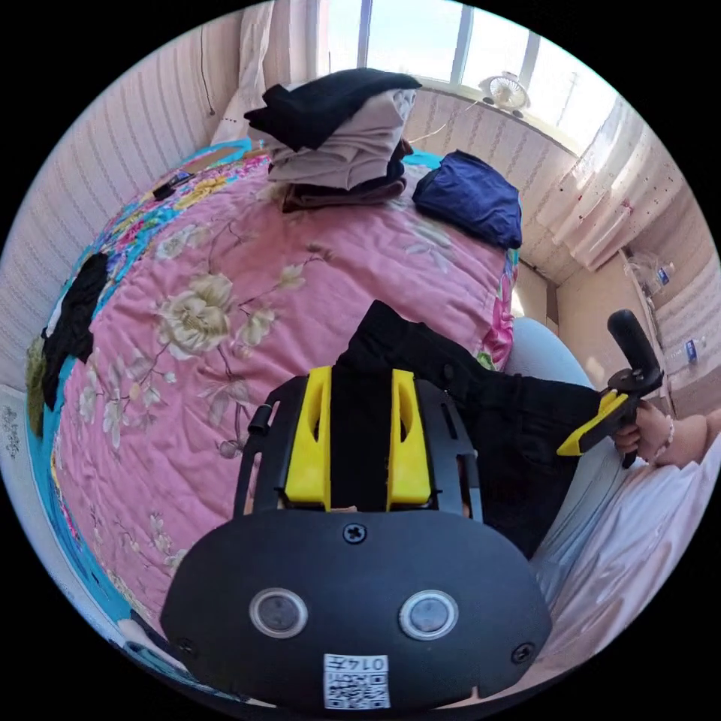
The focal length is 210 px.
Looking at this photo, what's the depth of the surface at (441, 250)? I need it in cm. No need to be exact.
36 cm
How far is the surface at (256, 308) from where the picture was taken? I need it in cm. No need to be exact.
30 cm
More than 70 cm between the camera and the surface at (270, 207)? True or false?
false
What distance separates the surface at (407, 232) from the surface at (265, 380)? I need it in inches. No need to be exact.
15 in
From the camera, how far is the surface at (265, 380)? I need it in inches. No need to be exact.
10 in
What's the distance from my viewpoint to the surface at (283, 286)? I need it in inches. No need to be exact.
12 in
